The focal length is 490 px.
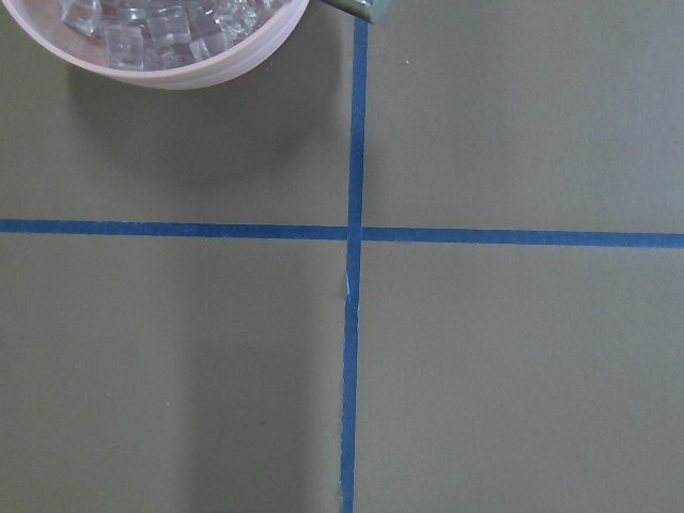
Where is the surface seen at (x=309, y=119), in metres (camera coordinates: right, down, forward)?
(-0.025, -0.099, 0.361)

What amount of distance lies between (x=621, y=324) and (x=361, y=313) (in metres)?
0.182

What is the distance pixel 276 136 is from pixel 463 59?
0.146 m

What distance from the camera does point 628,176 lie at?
348 mm

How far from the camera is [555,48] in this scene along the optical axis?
353 millimetres

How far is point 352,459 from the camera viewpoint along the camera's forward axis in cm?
35.5

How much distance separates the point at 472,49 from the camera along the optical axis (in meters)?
0.356

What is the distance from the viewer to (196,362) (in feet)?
1.186

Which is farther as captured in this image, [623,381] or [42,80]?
[42,80]

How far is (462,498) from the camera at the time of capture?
350 millimetres

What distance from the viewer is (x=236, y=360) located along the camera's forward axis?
14.17 inches

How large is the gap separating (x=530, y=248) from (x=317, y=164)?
0.537 feet

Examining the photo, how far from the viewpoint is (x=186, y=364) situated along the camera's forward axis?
0.362 m

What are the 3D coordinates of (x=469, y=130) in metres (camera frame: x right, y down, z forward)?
(0.091, -0.089, 0.354)

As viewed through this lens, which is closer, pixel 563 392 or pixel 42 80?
pixel 563 392

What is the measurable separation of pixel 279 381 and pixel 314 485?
0.079 metres

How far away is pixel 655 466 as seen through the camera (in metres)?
0.344

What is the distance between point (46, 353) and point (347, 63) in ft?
1.015

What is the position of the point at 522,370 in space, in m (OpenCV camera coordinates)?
(0.126, 0.082, 0.350)

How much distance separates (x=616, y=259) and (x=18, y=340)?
440mm
